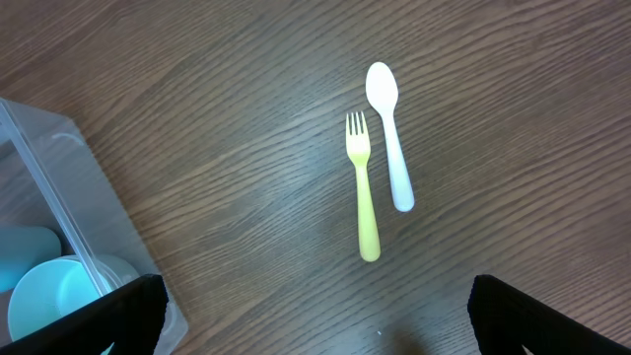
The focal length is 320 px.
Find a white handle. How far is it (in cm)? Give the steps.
Pixel: (399, 177)
Edge pixels: (389, 116), (405, 211)
Size in pixels = √((405 - 389)² + (211 - 116)²) = 96 px
True size ≈ 10.4 cm
Distance = focal length × true size / size in pixels = 320 × 10.4 / 96 = 34.7 cm
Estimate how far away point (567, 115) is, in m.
0.333
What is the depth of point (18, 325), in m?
0.324
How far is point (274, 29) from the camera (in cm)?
35.9
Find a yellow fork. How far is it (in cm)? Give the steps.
Pixel: (358, 141)
Edge pixels: (354, 113), (373, 260)
Size in pixels = √((373 - 354)² + (260 - 113)²) = 148 px
True size ≈ 16.3 cm
Distance = focal length × true size / size in pixels = 320 × 16.3 / 148 = 35.2 cm
